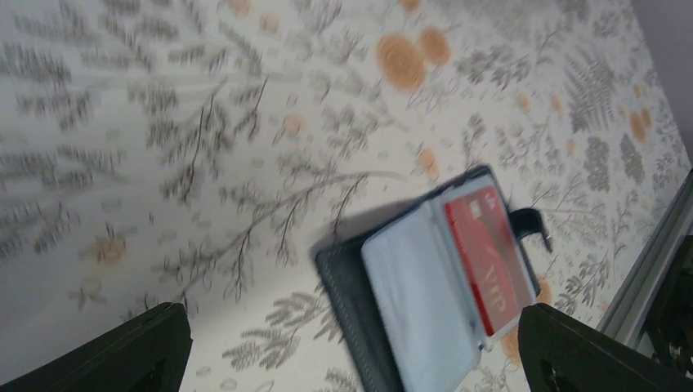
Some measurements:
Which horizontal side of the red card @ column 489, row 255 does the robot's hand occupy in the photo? Left
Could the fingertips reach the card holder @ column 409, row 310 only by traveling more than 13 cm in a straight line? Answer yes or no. No
